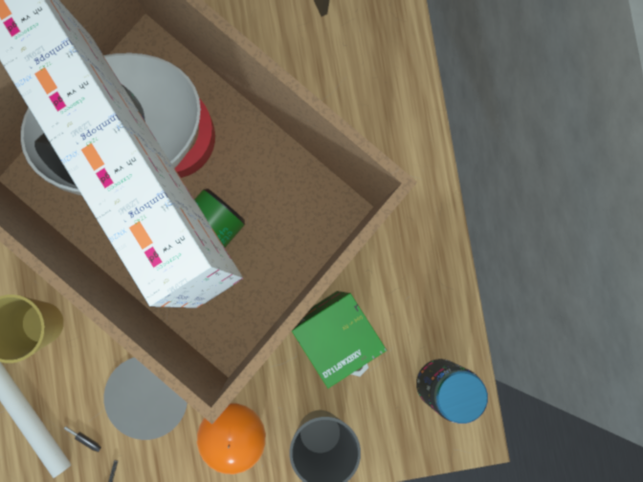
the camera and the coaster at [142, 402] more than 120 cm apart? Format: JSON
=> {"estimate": false}
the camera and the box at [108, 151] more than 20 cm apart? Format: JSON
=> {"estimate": true}
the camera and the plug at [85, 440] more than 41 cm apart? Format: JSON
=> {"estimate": true}
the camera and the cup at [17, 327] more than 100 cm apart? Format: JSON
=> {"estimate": false}
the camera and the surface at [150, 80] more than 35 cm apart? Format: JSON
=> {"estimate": true}
